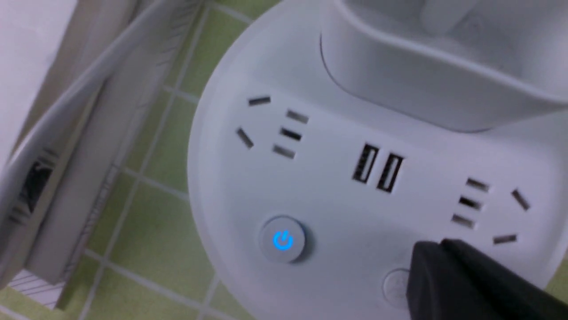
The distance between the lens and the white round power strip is 14 cm.
